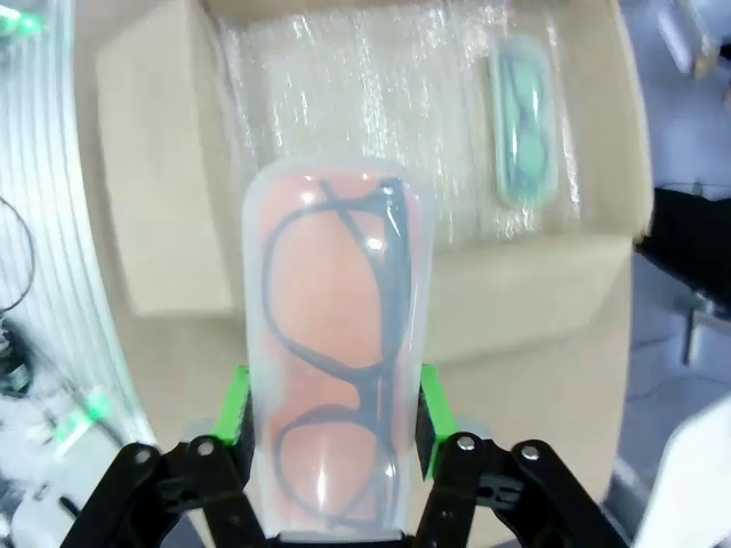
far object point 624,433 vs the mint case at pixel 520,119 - Point 624,433
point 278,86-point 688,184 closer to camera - Point 278,86
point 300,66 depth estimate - 34.4 cm
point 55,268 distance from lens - 50.7 cm
